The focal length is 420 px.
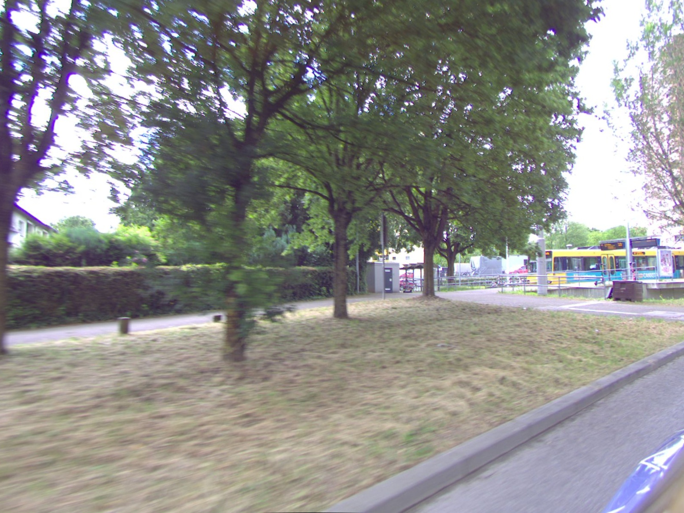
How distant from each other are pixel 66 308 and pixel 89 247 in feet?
8.19

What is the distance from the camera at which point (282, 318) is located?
10.3m

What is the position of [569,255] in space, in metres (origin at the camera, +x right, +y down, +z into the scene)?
(16.88, -0.06, 32.94)

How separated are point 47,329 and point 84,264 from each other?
312cm

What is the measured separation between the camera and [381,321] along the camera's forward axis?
29.8 feet

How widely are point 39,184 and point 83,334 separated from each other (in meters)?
3.12

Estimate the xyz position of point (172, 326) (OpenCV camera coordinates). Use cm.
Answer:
(-383, 154, 939)

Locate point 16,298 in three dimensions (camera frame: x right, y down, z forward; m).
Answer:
(-8.23, 1.03, 10.21)

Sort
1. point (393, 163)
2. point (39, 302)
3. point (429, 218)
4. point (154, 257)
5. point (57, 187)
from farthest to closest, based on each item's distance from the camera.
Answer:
point (429, 218), point (39, 302), point (57, 187), point (393, 163), point (154, 257)

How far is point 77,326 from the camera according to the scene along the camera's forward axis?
10428 millimetres

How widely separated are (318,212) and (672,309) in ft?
37.0

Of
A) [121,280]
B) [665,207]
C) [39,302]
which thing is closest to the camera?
[39,302]

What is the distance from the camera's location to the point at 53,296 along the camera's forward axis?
10.8 m

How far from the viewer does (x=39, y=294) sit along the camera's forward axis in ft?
34.8

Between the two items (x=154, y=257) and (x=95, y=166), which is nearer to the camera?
(x=154, y=257)

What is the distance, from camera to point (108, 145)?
759 centimetres

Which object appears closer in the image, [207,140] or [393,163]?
[207,140]

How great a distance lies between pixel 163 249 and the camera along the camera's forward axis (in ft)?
16.1

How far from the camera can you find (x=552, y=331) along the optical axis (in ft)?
26.8

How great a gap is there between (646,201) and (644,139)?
265cm

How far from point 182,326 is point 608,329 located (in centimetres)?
872

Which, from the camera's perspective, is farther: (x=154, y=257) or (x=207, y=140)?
(x=154, y=257)

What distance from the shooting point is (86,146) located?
7283 mm
